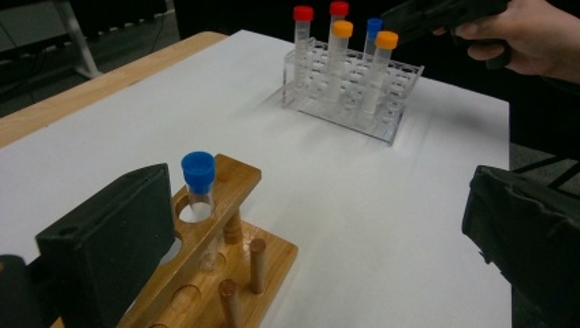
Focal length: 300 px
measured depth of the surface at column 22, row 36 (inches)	53.3
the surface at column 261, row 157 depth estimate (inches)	13.1
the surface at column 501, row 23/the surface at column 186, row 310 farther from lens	surface at column 501, row 23
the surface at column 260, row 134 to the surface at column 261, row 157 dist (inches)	1.7
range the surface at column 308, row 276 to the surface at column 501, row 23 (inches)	12.4
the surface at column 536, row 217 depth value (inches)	2.5
